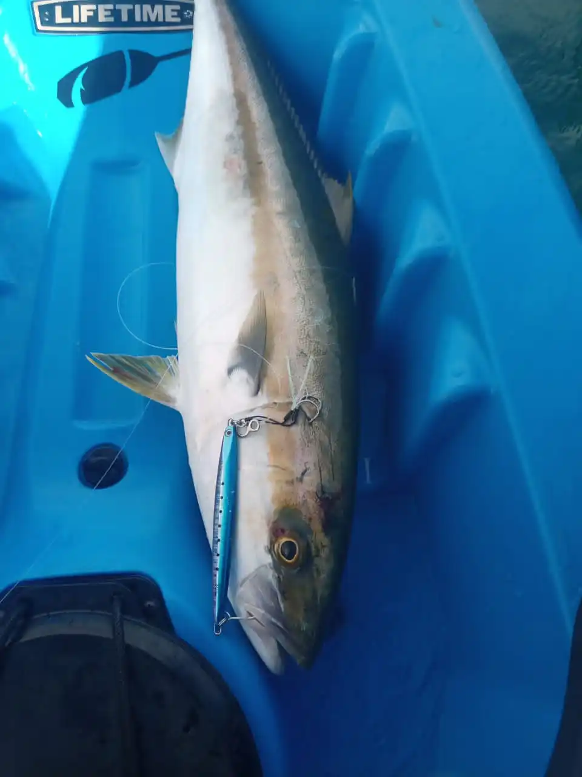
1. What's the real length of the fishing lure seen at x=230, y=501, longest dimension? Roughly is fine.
Approx. 143 millimetres
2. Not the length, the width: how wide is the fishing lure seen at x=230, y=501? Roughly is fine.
Approx. 14 millimetres
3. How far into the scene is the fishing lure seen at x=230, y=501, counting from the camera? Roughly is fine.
Approx. 568 millimetres
